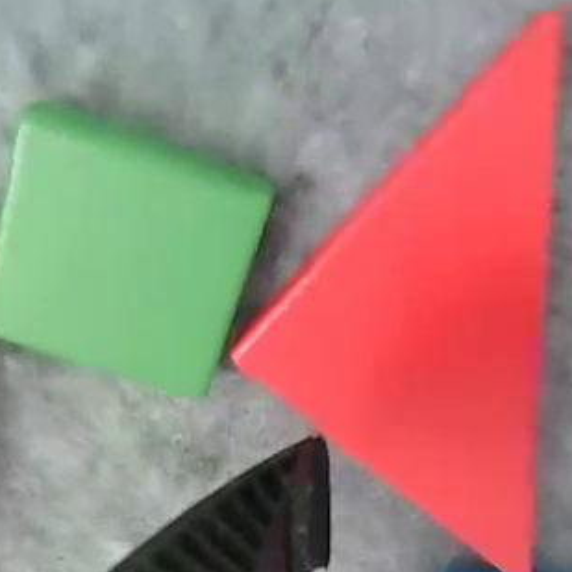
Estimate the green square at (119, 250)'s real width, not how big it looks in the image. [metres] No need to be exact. Looks like 0.04 m.
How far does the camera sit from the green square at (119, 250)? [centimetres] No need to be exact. 12 cm.
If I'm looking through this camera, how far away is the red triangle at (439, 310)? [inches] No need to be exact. 5 in from the camera.
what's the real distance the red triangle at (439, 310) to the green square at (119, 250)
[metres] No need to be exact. Just about 0.05 m.
